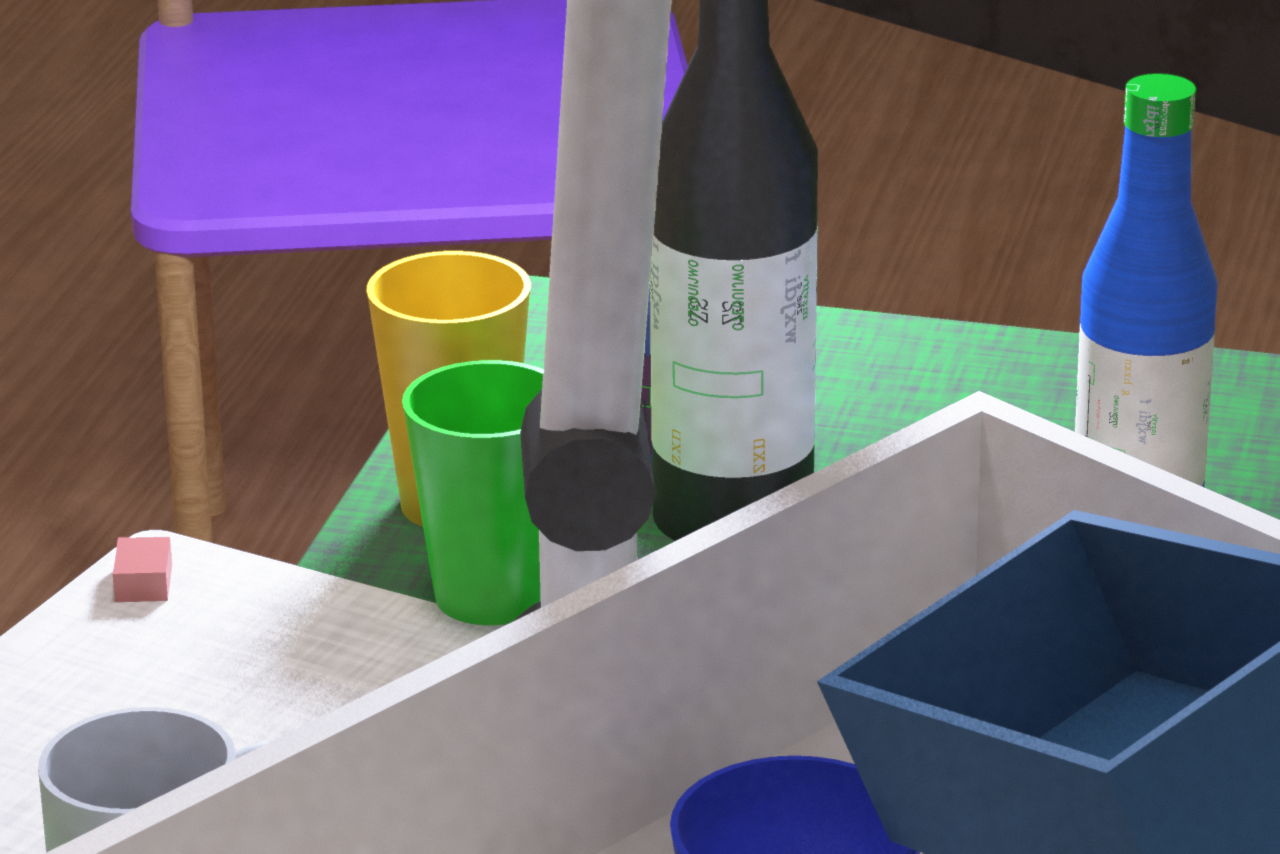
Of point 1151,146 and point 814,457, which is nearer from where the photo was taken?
point 1151,146

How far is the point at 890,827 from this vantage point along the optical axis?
60.34 inches

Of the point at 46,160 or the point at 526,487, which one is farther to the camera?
the point at 46,160

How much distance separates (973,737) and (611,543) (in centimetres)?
27.3

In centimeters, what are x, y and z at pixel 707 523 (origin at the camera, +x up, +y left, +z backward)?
(-4.5, -3.1, -182.6)

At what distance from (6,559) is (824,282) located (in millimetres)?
899

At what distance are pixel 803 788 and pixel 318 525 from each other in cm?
187.4

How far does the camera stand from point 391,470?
75.00 inches

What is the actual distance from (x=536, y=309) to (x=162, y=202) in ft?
3.087

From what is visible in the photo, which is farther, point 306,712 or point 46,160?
point 46,160

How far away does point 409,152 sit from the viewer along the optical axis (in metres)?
3.020

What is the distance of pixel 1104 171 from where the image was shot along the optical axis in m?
4.092

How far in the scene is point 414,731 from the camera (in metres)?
1.504

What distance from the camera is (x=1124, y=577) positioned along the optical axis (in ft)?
5.067

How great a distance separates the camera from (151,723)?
1551 mm

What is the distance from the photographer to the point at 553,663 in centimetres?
154.9

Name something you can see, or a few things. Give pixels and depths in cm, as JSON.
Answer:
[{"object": "cup", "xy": [475, 487], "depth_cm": 173.2}, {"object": "block", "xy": [142, 569], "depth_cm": 179.1}]

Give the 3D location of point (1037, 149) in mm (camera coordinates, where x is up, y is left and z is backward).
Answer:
(291, -416, -4143)
